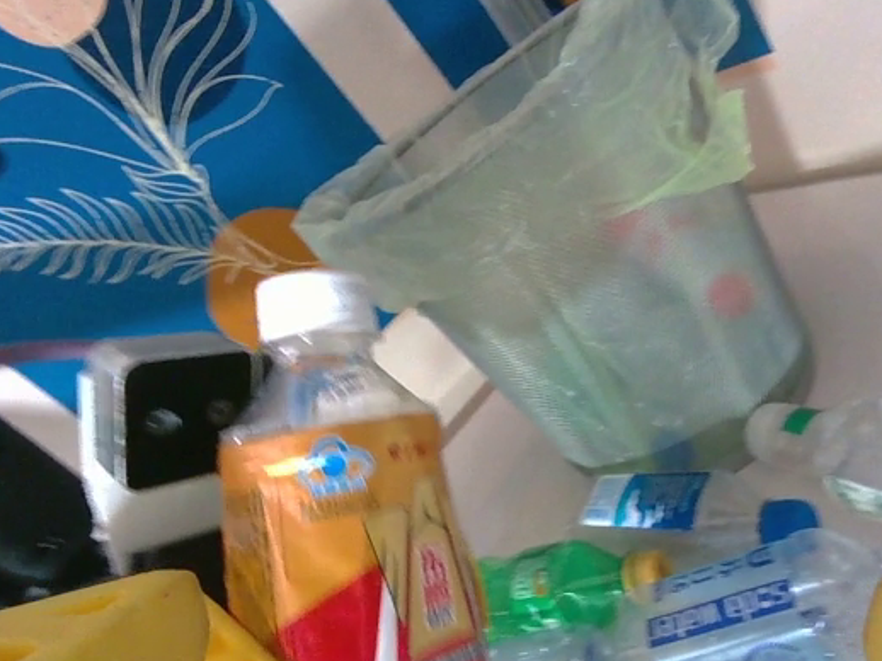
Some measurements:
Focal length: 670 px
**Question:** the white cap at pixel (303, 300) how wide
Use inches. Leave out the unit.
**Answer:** 0.6

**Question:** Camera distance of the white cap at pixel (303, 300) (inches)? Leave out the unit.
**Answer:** 6.7

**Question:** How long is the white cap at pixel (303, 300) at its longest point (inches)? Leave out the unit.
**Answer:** 1.1

